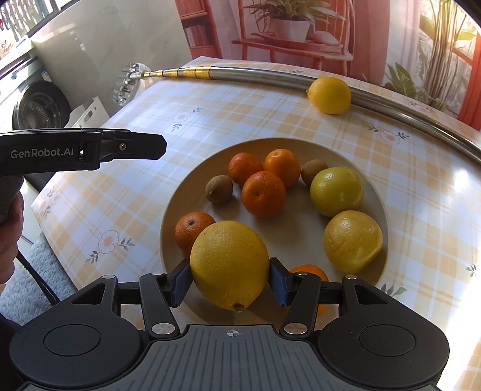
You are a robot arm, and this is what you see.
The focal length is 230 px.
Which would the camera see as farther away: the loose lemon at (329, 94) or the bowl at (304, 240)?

The loose lemon.

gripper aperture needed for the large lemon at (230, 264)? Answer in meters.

~0.047 meters.

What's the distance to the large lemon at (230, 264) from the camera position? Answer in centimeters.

~11.5 centimeters.

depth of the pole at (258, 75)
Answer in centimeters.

~35.0 centimeters.

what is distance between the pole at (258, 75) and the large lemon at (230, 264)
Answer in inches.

~14.3 inches.

